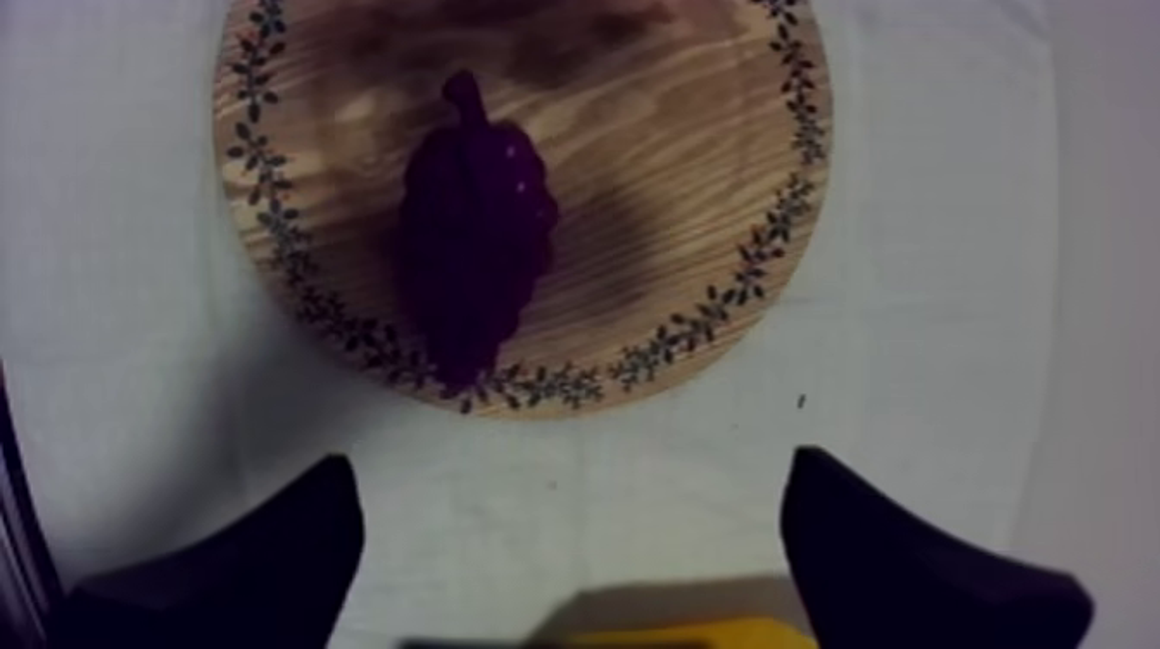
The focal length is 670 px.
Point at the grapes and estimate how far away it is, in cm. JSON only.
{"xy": [477, 225], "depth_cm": 25.3}
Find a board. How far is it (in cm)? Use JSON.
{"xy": [674, 154], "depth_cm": 31.4}
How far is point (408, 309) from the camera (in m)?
0.286
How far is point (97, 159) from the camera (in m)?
0.236
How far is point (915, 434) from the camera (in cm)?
39.5
